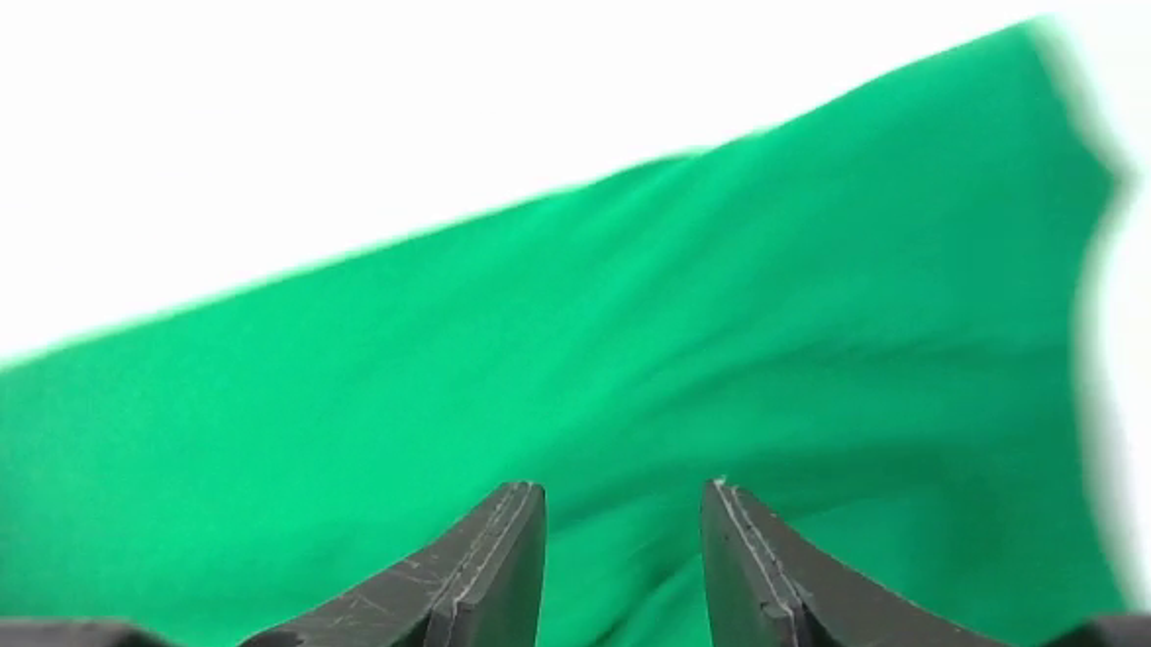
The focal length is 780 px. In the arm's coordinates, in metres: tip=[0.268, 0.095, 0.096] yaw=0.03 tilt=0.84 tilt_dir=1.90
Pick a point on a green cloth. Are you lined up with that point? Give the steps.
Green cloth: at (812, 312)
Where the gripper would land if lowered vertically: (707, 431)
Offset right in the image ≈ 0.031 m
Offset up in the image ≈ 0.037 m
Image right, in the arm's axes = (cos(yaw), sin(yaw)) = (cos(0.03), sin(0.03)) = (1.000, 0.030)
Image up, in the arm's axes = (-sin(yaw), cos(yaw)) = (-0.030, 1.000)
Move = offset right · image right + offset up · image up = 0.031 · (1.000, 0.030) + 0.037 · (-0.030, 1.000) = (0.030, 0.038) m
Goal = tip + move = (0.268, 0.095) + (0.030, 0.038) = (0.298, 0.133) m
Length of the move = √(0.030² + 0.038²) = 0.048 m
Lined up (within 0.02 m)? 0.048 ≥ 0.02, so no
